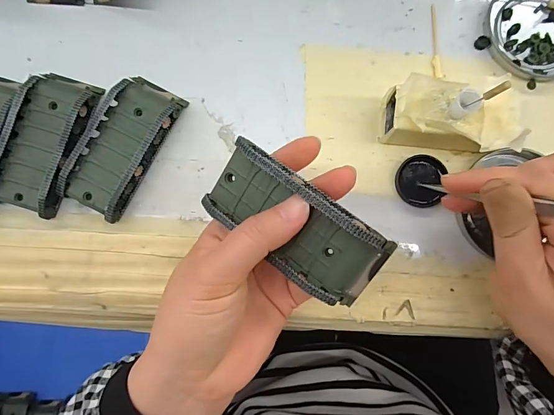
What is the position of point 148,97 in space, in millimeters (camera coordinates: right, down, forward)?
(-89, -77, 247)

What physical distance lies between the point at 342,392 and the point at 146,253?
198 mm

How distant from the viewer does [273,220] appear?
0.165 metres

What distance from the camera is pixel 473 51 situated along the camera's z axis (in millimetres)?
255

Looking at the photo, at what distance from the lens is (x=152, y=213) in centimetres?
24.8

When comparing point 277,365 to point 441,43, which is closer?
point 441,43

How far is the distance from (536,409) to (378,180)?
6.37 inches

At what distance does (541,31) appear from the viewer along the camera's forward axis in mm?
252

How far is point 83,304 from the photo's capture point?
0.239 meters

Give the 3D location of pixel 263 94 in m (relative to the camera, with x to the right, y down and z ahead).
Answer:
(-0.009, -0.083, 0.256)

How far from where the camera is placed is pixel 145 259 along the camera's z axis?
0.774 ft

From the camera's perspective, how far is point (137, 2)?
267mm

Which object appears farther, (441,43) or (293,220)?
(441,43)

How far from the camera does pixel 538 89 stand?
249 mm

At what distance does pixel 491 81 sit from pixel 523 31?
1.85 inches

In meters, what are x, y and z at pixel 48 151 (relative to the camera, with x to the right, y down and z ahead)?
(-0.153, -0.037, 0.240)

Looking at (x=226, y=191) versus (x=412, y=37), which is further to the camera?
(x=412, y=37)

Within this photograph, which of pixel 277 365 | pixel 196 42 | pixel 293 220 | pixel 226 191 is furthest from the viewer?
pixel 277 365

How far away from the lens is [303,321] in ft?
0.782

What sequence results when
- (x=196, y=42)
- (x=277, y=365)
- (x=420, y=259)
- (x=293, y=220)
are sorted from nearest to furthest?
(x=293, y=220) → (x=420, y=259) → (x=196, y=42) → (x=277, y=365)

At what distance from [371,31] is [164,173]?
18.4cm

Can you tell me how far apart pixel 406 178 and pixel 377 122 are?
46 mm

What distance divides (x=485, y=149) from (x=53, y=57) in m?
0.309
